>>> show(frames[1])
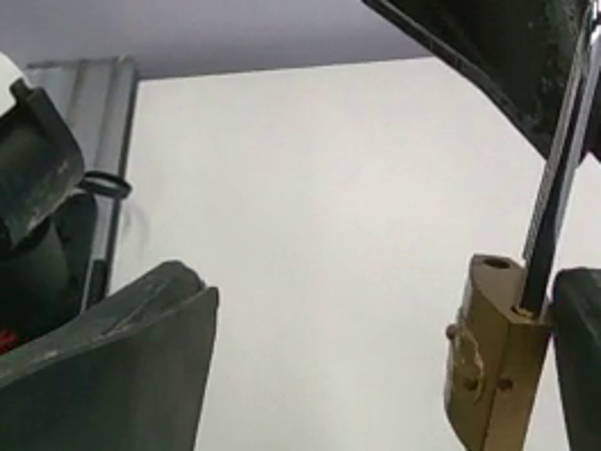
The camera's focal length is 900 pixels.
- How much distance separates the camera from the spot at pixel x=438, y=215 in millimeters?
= 624
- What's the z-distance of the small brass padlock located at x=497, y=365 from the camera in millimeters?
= 142
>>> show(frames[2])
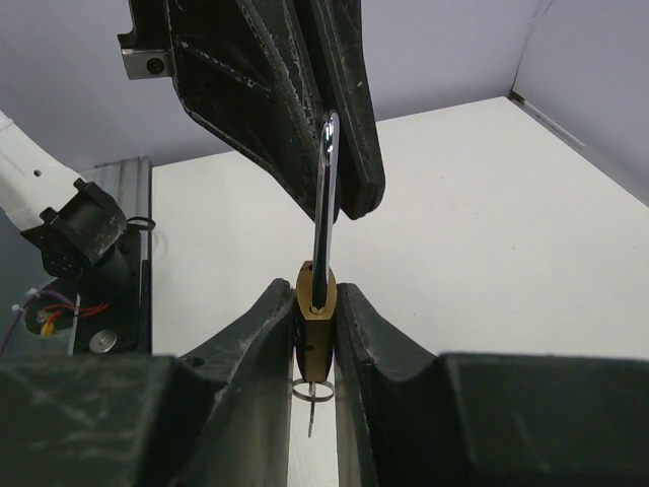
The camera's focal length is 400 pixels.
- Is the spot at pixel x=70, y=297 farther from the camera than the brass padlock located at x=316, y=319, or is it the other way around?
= spot at pixel x=70, y=297
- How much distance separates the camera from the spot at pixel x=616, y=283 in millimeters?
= 478
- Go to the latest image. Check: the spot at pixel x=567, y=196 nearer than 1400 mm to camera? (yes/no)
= Yes
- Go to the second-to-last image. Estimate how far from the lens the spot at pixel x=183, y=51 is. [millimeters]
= 803
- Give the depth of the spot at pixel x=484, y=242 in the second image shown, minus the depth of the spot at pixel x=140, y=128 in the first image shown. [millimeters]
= -192
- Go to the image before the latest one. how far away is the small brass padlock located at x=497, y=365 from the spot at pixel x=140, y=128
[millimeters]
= 613
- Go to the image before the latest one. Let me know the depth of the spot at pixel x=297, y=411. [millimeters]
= 512
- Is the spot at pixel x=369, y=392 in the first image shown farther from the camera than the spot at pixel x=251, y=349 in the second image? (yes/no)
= Yes
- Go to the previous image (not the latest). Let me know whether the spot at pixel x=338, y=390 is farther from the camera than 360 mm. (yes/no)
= Yes
